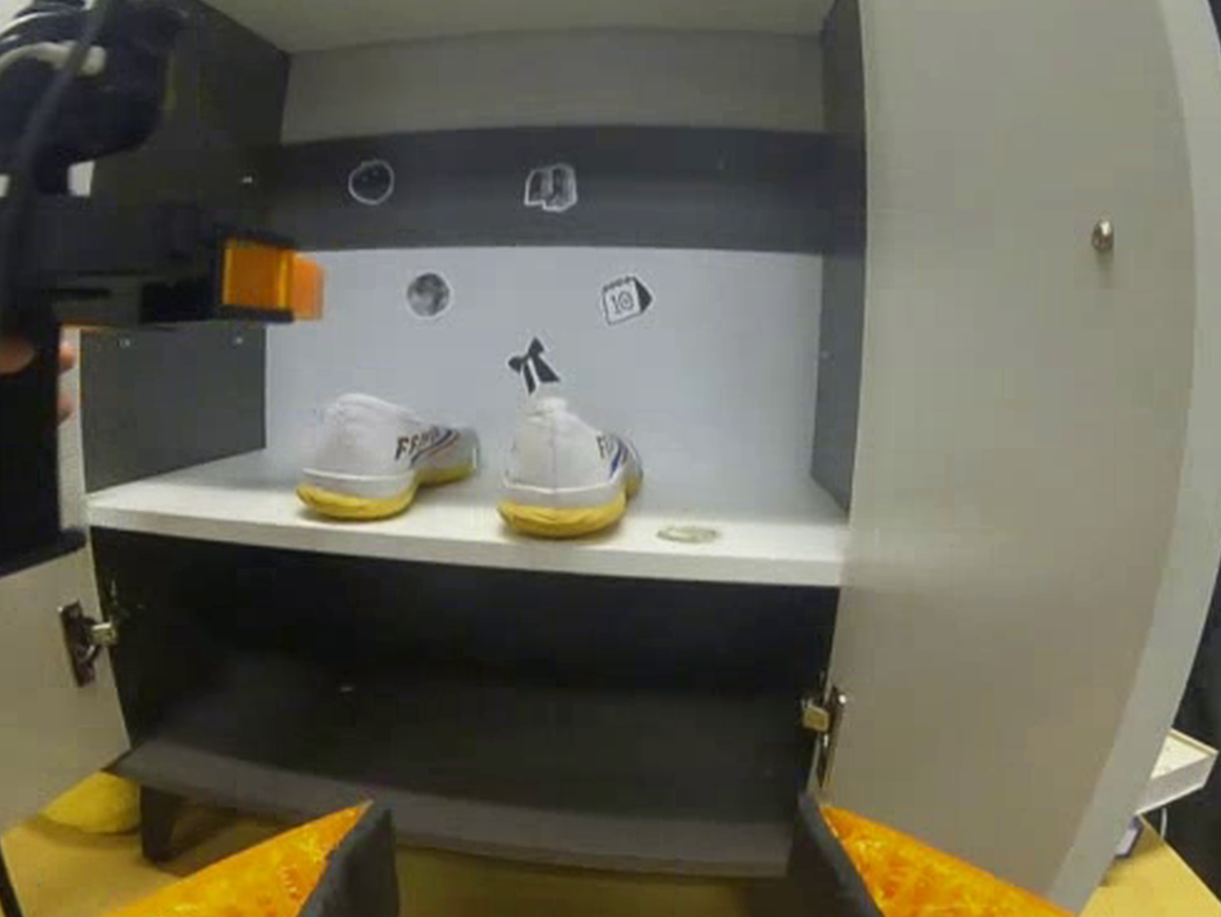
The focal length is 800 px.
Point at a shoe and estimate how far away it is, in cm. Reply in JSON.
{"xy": [566, 464], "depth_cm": 40.7}
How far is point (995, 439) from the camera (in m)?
0.21
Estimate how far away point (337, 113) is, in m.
0.62
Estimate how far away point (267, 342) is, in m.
0.67
